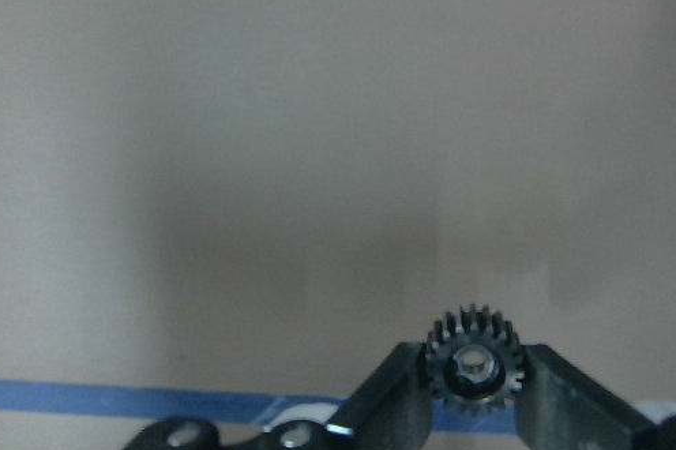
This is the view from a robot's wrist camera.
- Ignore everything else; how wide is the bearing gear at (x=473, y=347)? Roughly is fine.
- 2 cm.
